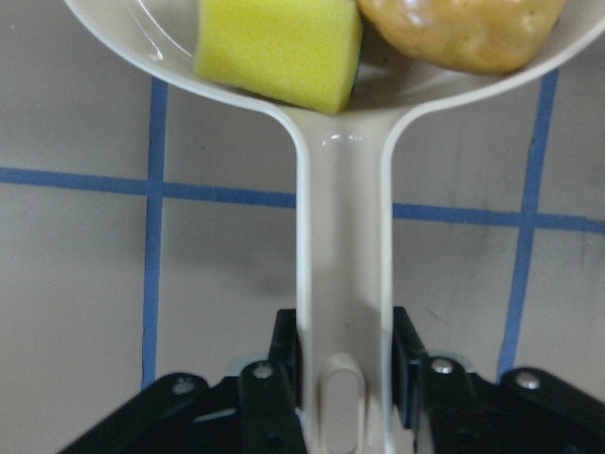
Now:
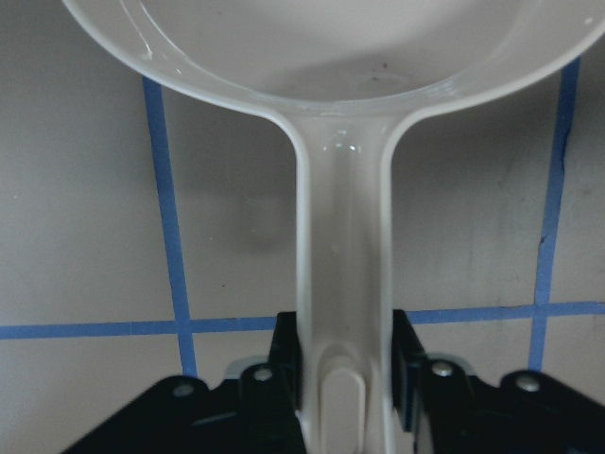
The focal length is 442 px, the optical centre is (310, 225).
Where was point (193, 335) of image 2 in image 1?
[164, 199]
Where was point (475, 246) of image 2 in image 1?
[464, 138]
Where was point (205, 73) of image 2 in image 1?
out of view
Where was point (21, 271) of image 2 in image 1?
[2, 106]
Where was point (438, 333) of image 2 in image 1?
[420, 232]
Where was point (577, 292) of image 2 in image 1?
[565, 204]
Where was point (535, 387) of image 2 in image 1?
on the gripper
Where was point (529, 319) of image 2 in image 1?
[516, 227]
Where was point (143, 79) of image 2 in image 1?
out of view
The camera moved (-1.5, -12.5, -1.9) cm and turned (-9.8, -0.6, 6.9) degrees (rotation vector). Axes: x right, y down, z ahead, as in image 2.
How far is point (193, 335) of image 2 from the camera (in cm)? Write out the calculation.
In image 1: (164, 199)
Lens distortion: small
With the camera's turn undone = (164, 199) rotated by (9.8, 0.6, -6.9) degrees = (159, 140)
Shift in y = 140 - 335 = -195 px
Pixels from centre = 140 - 225 = -85 px
Depth = (focal length * move down - pixels from centre * move ahead) / shift = (442 * (-12.5) - (-85) * (-1.9)) / (-195) = (-5525 - 161.5) / (-195) = -5686.5 / (-195) = 29.2 cm
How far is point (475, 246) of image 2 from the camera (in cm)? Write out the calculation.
In image 1: (464, 138)
Lens distortion: small
With the camera's turn undone = (464, 138) rotated by (9.8, 0.6, -6.9) degrees = (461, 36)
Shift in y = 36 - 246 = -210 px
Pixels from centre = 36 - 225 = -189 px
Depth = (focal length * move down - pixels from centre * move ahead) / shift = (442 * (-12.5) - (-189) * (-1.9)) / (-210) = (-5525 - 359.1) / (-210) = -5884.1 / (-210) = 28.0 cm
